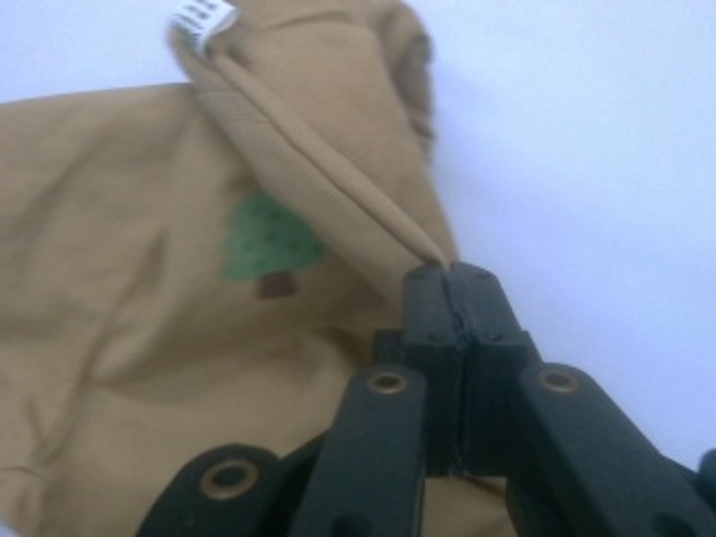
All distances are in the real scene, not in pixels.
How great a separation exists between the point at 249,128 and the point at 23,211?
3.78 inches

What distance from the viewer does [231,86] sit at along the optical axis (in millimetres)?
164

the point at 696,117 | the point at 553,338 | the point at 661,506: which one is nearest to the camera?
the point at 661,506

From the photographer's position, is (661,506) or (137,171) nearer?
(661,506)

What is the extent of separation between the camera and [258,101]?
0.515 ft

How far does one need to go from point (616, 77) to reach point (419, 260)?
19.0 centimetres

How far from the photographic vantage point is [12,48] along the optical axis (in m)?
0.24

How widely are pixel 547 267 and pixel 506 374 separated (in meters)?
0.13

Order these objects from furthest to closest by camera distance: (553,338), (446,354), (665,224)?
(665,224), (553,338), (446,354)

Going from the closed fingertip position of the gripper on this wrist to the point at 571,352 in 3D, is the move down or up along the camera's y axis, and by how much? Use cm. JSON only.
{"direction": "down", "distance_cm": 2.6}

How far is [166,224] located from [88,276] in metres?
0.03

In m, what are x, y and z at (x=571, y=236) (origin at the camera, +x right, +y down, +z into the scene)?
(0.091, -0.014, 0.200)

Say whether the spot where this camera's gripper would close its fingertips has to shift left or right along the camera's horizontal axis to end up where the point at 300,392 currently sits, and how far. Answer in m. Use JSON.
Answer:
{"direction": "left", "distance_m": 0.039}

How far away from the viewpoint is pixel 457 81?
23.7 cm

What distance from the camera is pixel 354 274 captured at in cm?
17.4

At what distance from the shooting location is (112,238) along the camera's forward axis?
188mm

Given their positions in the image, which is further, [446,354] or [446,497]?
[446,497]

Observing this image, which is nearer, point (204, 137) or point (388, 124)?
point (388, 124)

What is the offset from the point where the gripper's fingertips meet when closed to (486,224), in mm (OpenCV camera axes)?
(36, -25, 92)

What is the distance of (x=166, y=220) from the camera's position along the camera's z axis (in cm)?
18.6

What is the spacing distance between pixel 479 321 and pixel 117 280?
0.15 m

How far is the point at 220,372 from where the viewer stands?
176 mm

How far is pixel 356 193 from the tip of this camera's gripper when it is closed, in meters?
0.04

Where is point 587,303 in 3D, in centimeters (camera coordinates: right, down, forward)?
(9.2, 1.4, 18.7)

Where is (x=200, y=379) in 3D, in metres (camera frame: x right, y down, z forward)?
(-0.055, 0.039, 0.175)

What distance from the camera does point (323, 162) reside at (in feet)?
0.47
